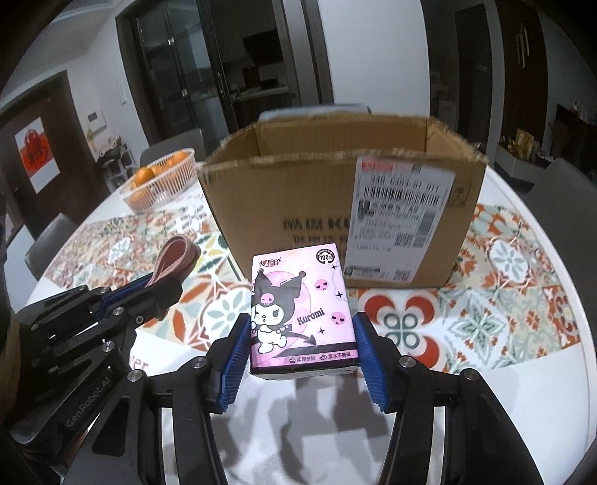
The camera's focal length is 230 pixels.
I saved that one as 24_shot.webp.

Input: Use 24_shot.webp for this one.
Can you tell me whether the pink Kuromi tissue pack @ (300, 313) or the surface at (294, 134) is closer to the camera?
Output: pink Kuromi tissue pack @ (300, 313)
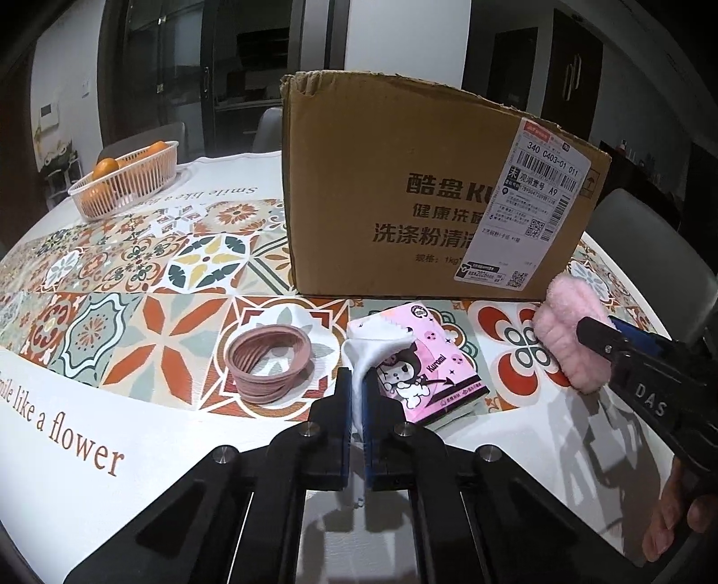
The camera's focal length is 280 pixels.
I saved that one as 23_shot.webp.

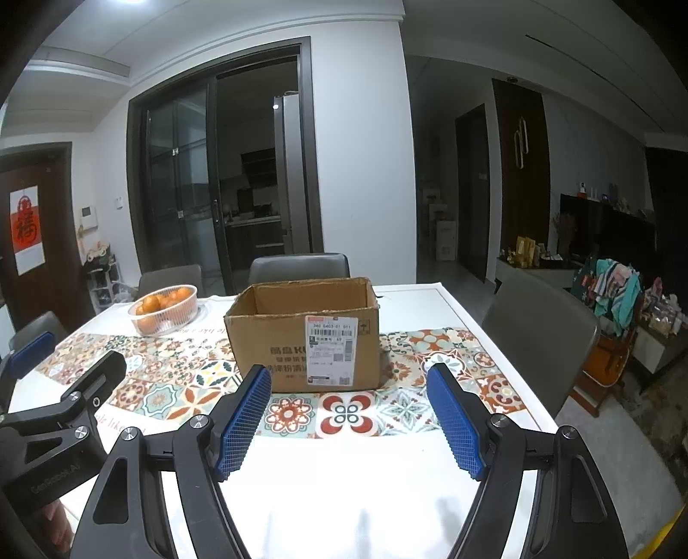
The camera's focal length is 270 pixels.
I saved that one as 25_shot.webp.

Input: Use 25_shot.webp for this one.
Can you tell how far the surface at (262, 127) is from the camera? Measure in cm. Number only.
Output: 302.4
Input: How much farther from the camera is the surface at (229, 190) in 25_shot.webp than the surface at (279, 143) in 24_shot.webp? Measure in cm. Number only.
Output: 316.9
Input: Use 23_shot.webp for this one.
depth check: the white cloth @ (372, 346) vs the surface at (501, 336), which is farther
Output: surface at (501, 336)
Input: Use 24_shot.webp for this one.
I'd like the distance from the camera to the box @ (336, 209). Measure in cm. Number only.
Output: 17.0
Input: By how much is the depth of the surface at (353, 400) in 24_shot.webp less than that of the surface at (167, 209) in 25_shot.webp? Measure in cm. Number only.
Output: 145.4
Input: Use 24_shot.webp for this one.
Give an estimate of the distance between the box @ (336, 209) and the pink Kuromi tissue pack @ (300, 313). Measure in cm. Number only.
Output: 9.2
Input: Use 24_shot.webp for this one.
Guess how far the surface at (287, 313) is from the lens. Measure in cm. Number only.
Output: 10.9
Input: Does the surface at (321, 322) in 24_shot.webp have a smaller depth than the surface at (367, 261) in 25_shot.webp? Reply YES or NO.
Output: YES.
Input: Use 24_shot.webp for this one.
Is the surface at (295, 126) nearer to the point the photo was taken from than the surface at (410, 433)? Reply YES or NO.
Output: NO.
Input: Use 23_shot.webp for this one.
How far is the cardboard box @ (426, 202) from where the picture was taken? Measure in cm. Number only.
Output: 14.8
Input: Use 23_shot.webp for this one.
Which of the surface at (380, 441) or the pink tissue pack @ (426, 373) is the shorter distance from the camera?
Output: surface at (380, 441)
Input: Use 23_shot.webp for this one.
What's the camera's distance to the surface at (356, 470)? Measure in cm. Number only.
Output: 11.6
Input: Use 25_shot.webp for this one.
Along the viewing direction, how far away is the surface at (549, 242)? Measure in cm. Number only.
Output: 223.2
